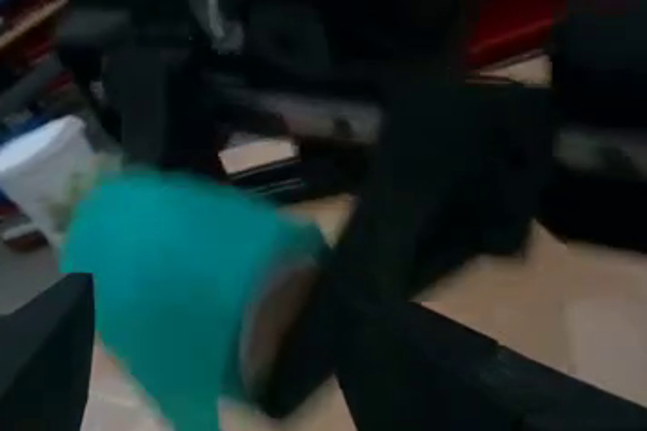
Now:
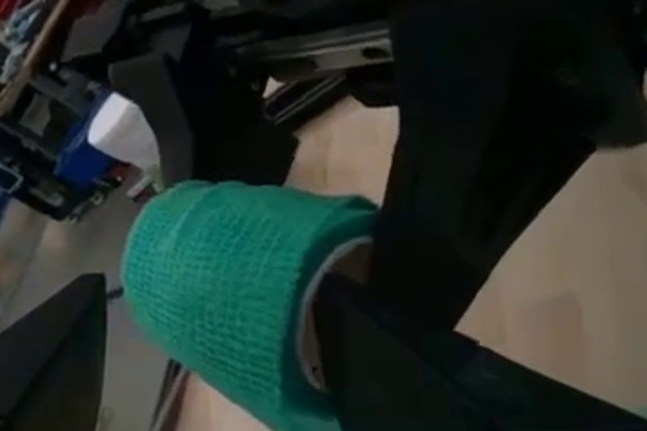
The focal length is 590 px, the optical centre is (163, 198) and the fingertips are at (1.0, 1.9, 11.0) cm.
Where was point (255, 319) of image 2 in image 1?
[207, 307]
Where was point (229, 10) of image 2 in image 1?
[225, 50]
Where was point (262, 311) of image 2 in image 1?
[218, 301]
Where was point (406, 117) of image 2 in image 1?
[371, 182]
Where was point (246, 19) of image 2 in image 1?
[240, 61]
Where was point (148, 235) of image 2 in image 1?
[107, 208]
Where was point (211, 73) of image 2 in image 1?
[191, 97]
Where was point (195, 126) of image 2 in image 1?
[175, 132]
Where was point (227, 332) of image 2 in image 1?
[176, 320]
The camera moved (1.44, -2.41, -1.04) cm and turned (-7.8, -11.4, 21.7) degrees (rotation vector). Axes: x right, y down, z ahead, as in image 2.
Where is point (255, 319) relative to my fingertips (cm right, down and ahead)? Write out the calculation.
Same point in image 1: (207, 307)
Lens distortion: small
Without the rotation = (207, 307) rotated by (7.8, 11.4, -21.7) degrees = (348, 183)
Disparity in y = 183 - 319 = -136 px
Pixels from centre = 183 - 198 = -15 px
Depth = (focal length × move down - pixels from centre × move ahead) / disparity = (590 × (-2.41) - (-15) × (-1.04)) / (-136) = (-1421.9 - 15.6) / (-136) = -1437.5 / (-136) = 10.6 cm
Right of the camera = (x - centre x) × depth / focal length = (255 - 163) × 10.6 / 590 = 1.7 cm
Down from the camera = (y - centre y) × depth / focal length = (319 - 198) × 10.6 / 590 = 2.2 cm
Offset = (right, down, depth) - fingertips = (1.7, 2.2, 10.6) - (1.0, 1.9, 11.0) = (0.7, 0.3, -0.4) cm
Between the fingers? yes
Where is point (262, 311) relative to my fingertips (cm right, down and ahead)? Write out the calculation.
Same point in image 1: (218, 301)
Lens distortion: small
Without the rotation = (218, 301) rotated by (7.8, 11.4, -21.7) degrees = (357, 173)
Disparity in y = 173 - 311 = -138 px
Pixels from centre = 173 - 198 = -25 px
Depth = (focal length × move down - pixels from centre × move ahead) / disparity = (590 × (-2.41) - (-25) × (-1.04)) / (-138) = (-1421.9 - 26) / (-138) = -1447.9 / (-138) = 10.5 cm
Right of the camera = (x - centre x) × depth / focal length = (262 - 163) × 10.5 / 590 = 1.8 cm
Down from the camera = (y - centre y) × depth / focal length = (311 - 198) × 10.5 / 590 = 2.0 cm
Offset = (right, down, depth) - fingertips = (1.8, 2.0, 10.5) - (1.0, 1.9, 11.0) = (0.8, 0.1, -0.5) cm
Between the fingers? yes
